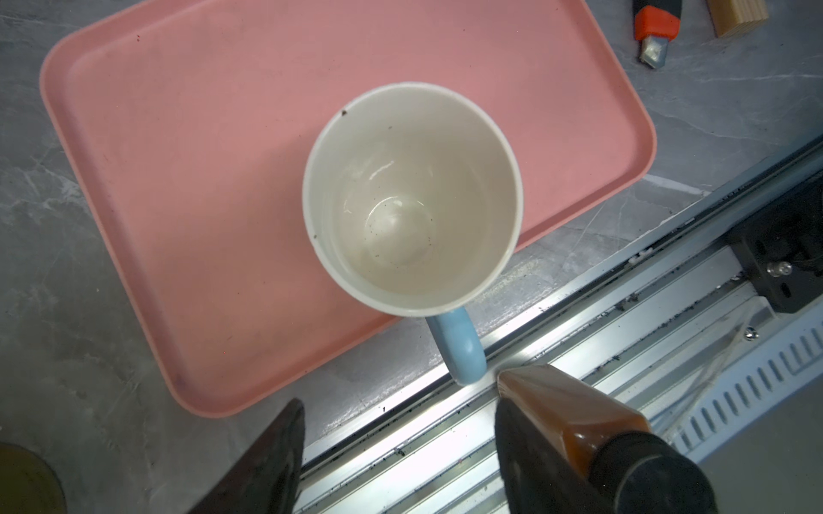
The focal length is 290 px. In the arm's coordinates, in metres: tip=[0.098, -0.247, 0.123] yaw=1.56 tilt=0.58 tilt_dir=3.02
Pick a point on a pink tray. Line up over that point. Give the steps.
Pink tray: pixel (178, 178)
Where the gripper would land: (386, 347)
Error right in the image ~ -0.149 m
Error up in the image ~ 0.112 m
Image right, in the arm's axes = (cos(yaw), sin(yaw)) = (cos(1.56), sin(1.56)) = (0.011, 1.000)
Image up, in the arm's axes = (-sin(yaw), cos(yaw)) = (-1.000, 0.011)
Move = error right * image right + error up * image up = -0.149 * (0.011, 1.000) + 0.112 * (-1.000, 0.011) = (-0.114, -0.148) m
New position = tip + move = (0.098, -0.247) + (-0.114, -0.148) = (-0.016, -0.395) m
Distance to move = sqrt((-0.114)**2 + (-0.148)**2) = 0.187 m
Lined up to begin with (within 0.02 m)? 0.187 >= 0.02, so no
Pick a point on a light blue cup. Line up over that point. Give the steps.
Light blue cup: pixel (412, 200)
Where the gripper would land: (386, 347)
Error right in the image ~ 0.017 m
Error up in the image ~ 0.096 m
Image right, in the arm's axes = (cos(yaw), sin(yaw)) = (cos(1.56), sin(1.56)) = (0.011, 1.000)
Image up, in the arm's axes = (-sin(yaw), cos(yaw)) = (-1.000, 0.011)
Move = error right * image right + error up * image up = 0.017 * (0.011, 1.000) + 0.096 * (-1.000, 0.011) = (-0.096, 0.018) m
New position = tip + move = (0.098, -0.247) + (-0.096, 0.018) = (0.002, -0.229) m
Distance to move = sqrt((-0.096)**2 + 0.018**2) = 0.098 m
Lined up to begin with (within 0.02 m)? 0.098 >= 0.02, so no
